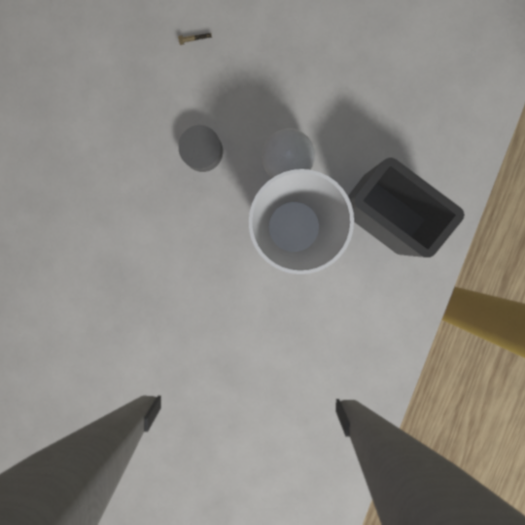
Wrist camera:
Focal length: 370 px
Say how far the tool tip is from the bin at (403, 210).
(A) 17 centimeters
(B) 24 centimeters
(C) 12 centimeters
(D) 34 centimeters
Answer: D
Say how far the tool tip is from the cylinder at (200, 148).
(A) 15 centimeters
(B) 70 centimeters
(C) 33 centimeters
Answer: C
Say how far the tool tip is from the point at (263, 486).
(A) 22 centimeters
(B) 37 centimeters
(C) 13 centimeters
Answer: B
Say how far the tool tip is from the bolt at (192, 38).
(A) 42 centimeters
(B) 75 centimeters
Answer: A
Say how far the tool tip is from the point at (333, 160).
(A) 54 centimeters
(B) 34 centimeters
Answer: B
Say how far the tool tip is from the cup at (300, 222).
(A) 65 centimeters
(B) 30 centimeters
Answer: B
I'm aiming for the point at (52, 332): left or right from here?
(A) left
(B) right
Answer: A
